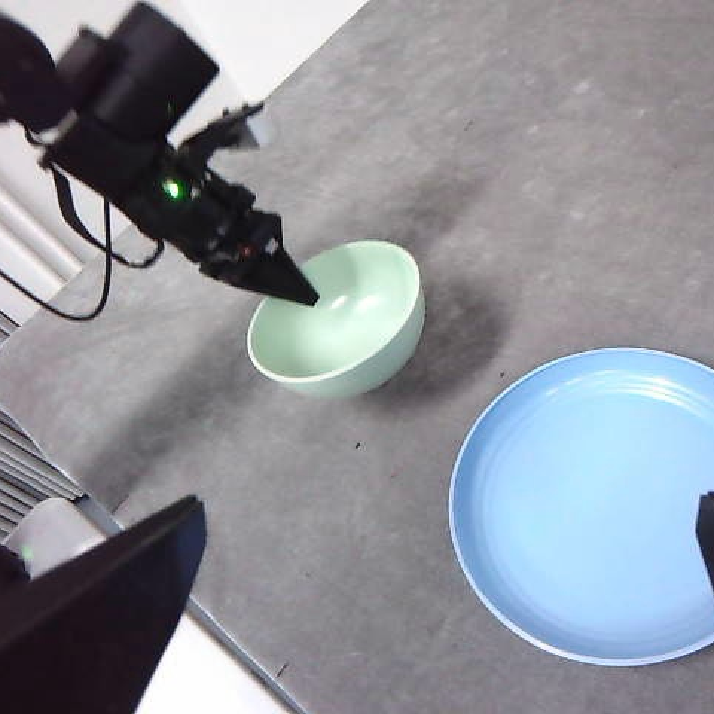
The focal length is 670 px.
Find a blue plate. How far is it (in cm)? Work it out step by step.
Pixel: (585, 467)
Edge pixels: (526, 640), (705, 367)
Apparent span = √((705 − 526)² + (640 − 367)²) = 326 px
Physical span ≈ 19.8 cm
Depth = focal length × physical span ÷ apparent span = 670 × 19.8 ÷ 326 = 40.7 cm
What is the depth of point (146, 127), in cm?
40.4
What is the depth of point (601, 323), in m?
0.50
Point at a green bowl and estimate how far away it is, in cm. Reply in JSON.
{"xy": [335, 348], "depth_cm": 53.7}
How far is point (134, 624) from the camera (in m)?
0.10
